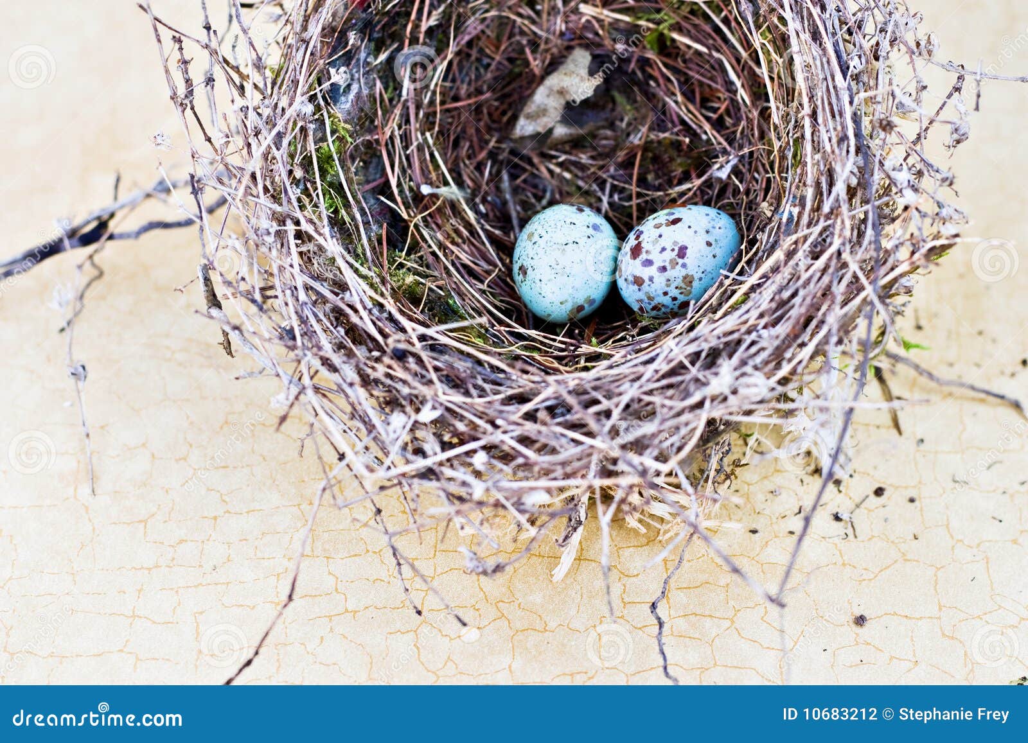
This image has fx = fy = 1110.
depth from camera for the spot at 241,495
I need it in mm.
192
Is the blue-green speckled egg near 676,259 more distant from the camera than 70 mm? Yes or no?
yes
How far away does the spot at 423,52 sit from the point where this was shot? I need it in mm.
195
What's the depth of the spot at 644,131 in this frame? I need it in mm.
204
